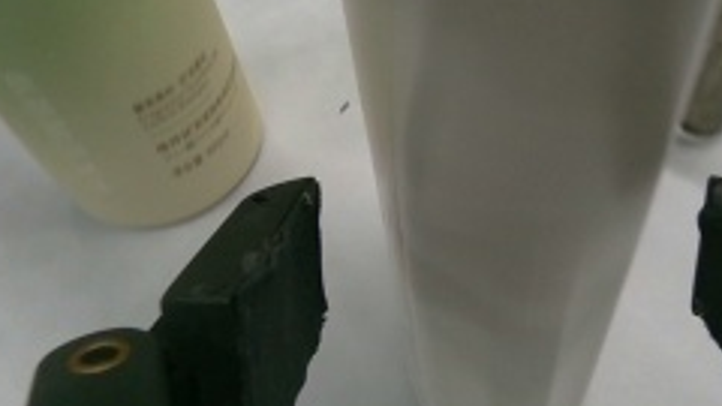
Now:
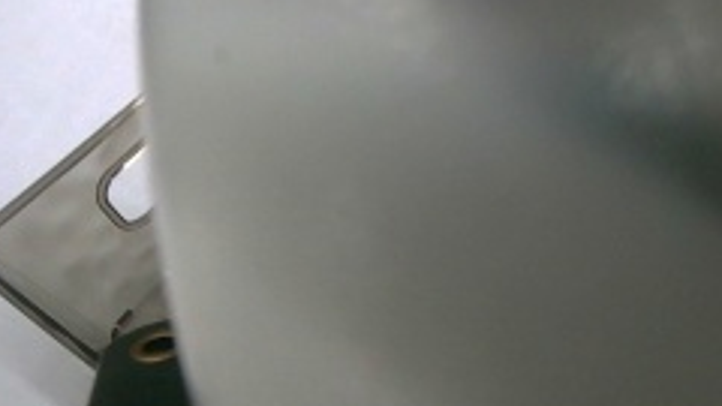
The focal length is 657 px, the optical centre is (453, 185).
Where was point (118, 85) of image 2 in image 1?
out of view
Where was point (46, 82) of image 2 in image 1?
out of view
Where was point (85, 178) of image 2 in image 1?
out of view
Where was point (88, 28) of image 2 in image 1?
out of view
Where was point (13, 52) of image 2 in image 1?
out of view
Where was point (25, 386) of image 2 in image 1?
out of view
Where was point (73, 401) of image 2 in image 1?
out of view
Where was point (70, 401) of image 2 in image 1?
out of view
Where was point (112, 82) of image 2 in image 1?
out of view
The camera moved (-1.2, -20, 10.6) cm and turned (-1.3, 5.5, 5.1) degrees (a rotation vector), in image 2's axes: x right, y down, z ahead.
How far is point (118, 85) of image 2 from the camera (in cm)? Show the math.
Match in image 1: out of view, so can't triangulate
Estimated depth ≈ 31.1 cm
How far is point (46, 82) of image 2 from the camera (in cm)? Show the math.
Match in image 1: out of view, so can't triangulate
Estimated depth ≈ 31.3 cm
